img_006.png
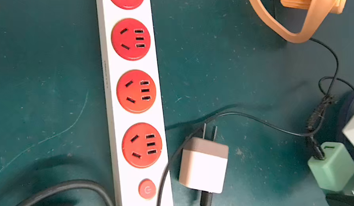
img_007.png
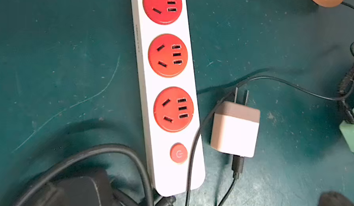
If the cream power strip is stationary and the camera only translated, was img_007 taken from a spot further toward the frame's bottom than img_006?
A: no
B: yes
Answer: B
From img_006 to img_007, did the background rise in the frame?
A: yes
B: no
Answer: A
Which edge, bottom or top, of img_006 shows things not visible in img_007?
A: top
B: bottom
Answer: A
